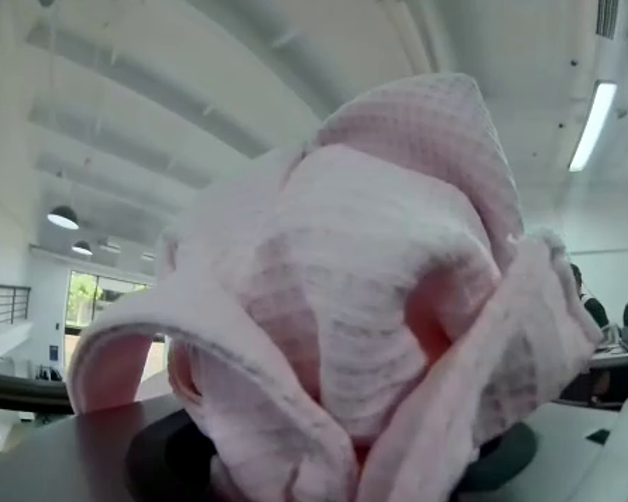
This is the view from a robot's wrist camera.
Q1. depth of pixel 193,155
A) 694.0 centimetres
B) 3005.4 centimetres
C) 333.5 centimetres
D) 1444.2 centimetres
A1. C

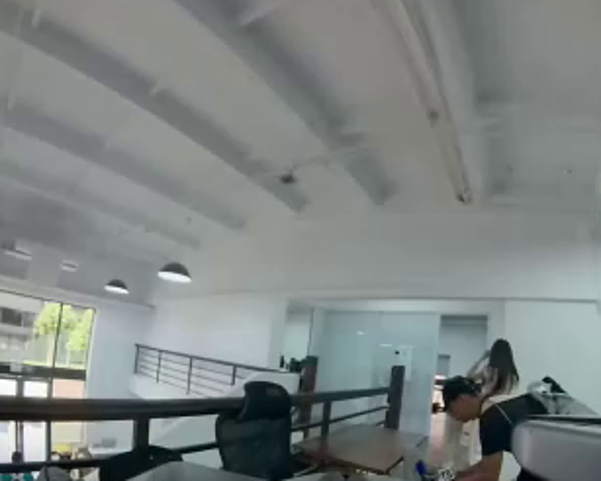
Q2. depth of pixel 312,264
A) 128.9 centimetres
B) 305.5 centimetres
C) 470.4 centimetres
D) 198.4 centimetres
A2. C

